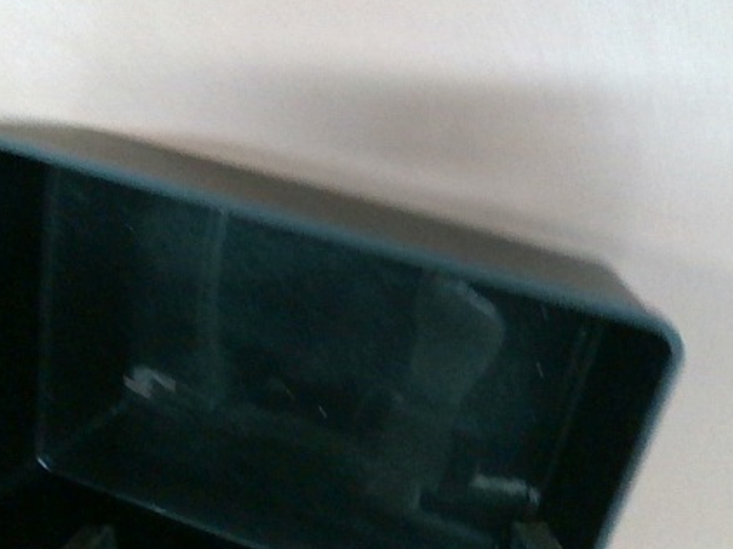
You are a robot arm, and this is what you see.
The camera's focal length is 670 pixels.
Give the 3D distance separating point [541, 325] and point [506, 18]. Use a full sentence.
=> As the crow flies, point [541, 325] to point [506, 18] is 143 mm.
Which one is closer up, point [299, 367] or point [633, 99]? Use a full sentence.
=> Point [299, 367] and point [633, 99] differ in depth, and the closer of them is point [633, 99].
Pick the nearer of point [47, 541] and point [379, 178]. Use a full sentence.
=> Looking at point [47, 541] and point [379, 178], what sits nearer the lens is point [379, 178].
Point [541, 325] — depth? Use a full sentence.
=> Relative to the camera, point [541, 325] sits at a depth of 327 mm.
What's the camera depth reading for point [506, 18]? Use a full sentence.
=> The distance between the camera and point [506, 18] comes out to 300 mm.
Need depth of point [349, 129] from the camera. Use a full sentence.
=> The z-distance from the camera to point [349, 129] is 330 mm.
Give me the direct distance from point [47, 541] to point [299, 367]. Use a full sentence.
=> Point [47, 541] and point [299, 367] sit about 184 mm from each other.
